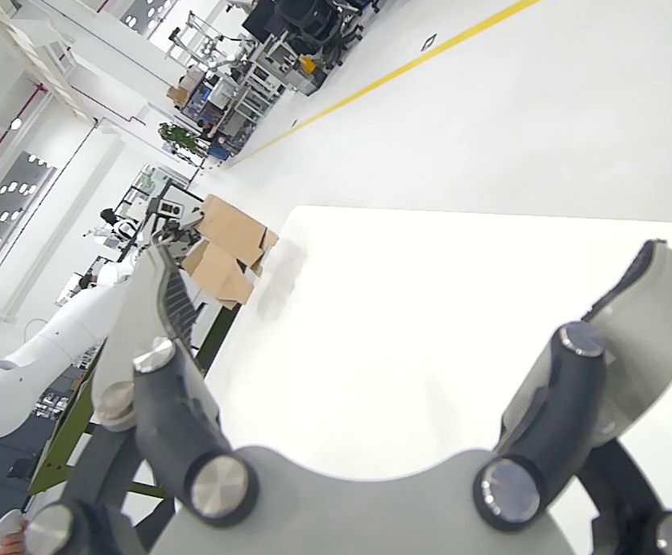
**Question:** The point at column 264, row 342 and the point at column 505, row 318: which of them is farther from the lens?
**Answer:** the point at column 264, row 342

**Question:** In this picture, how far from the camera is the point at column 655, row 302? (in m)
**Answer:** 0.070 meters

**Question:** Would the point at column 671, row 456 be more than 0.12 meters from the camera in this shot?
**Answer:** yep

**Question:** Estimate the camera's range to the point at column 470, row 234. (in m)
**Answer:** 0.381 meters

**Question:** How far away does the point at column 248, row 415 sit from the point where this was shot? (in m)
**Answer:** 0.643 meters

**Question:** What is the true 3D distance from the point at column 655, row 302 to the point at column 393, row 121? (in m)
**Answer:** 1.836 meters

